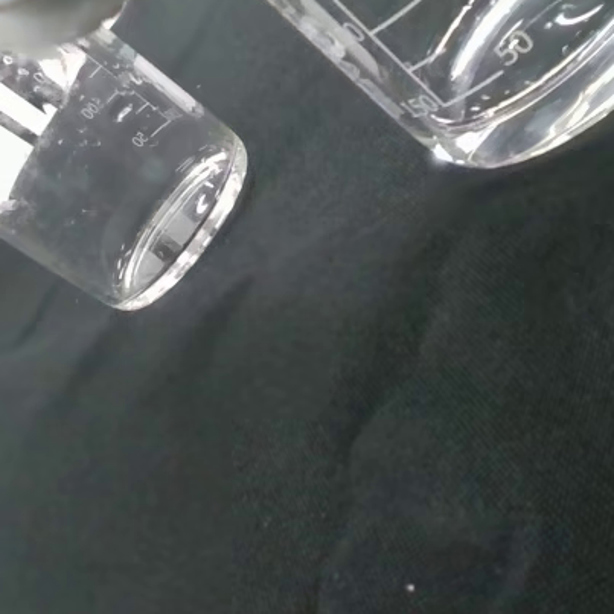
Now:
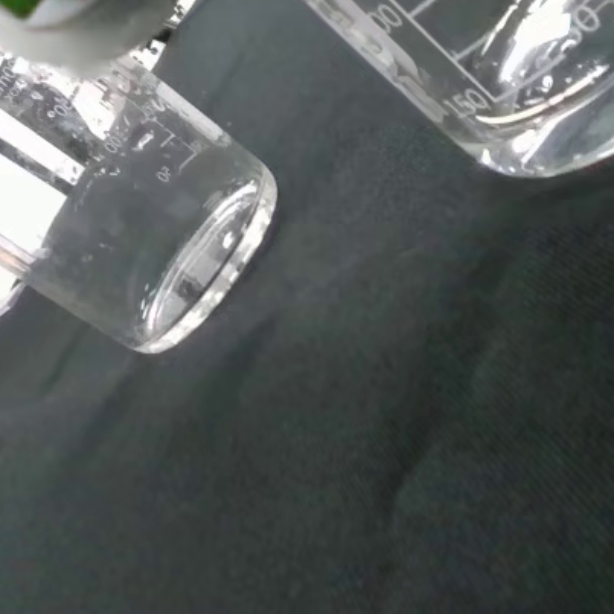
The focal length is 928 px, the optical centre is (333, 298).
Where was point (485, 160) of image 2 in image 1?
[437, 151]
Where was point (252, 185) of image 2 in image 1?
[223, 152]
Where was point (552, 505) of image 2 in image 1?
[480, 451]
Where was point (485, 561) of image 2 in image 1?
[425, 496]
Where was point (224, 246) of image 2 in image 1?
[198, 211]
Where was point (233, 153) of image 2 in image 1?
[206, 123]
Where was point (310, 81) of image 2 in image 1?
[278, 52]
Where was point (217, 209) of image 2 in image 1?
[189, 174]
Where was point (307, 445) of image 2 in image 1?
[277, 399]
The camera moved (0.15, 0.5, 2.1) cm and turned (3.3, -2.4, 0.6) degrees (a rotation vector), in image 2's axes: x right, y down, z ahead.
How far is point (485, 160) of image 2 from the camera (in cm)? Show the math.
Match in image 1: (437, 151)
Lens distortion: small
Without the rotation = (437, 151) rotated by (-3.3, 2.4, -0.6) degrees = (474, 203)
Parallax in y = 203 - 160 = 43 px
Pixels from centre = 203 - 298 = -95 px
Depth = (focal length × move down - pixels from centre × move ahead) / parallax = (928 × 0.5 - (-95) × 2.1) / 43 = (464 - (-199.5)) / 43 = 663.5 / 43 = 15.4 cm
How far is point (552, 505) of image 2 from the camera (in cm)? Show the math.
Match in image 1: (480, 451)
Lens distortion: small
Without the rotation = (480, 451) rotated by (-3.3, 2.4, -0.6) degrees = (524, 506)
Parallax in x = 524 - 552 = -28 px
Pixels from centre = 524 - 333 = 191 px
Depth = (focal length × move right - pixels from centre × move ahead) / parallax = (928 × 0.15 - 191 × 2.1) / (-28) = (139.2 - 401.1) / (-28) = -261.9 / (-28) = 9.4 cm
